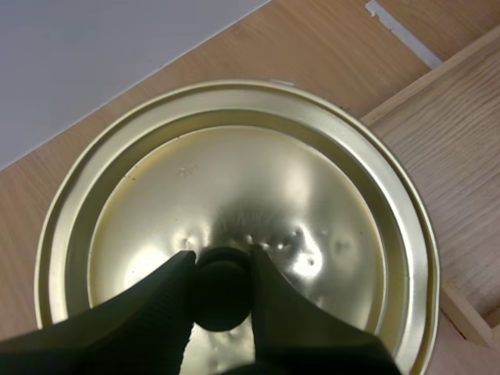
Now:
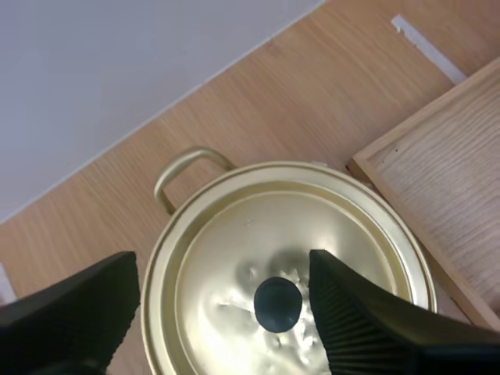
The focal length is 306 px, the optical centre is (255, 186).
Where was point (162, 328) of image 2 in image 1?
hidden
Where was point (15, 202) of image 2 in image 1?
out of view
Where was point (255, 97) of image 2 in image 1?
hidden
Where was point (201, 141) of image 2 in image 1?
hidden
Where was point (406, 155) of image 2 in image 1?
hidden
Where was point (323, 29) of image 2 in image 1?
[293, 12]
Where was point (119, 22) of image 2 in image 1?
out of view
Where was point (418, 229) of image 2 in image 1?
hidden
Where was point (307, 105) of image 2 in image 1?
hidden
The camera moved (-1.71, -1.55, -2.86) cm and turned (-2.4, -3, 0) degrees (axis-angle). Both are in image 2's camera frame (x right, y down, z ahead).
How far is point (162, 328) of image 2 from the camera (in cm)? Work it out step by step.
In image 1: hidden, so can't triangulate
Estimated depth ~ 17.7 cm
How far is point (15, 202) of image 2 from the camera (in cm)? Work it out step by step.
In image 1: out of view, so can't triangulate
Estimated depth ~ 28.1 cm
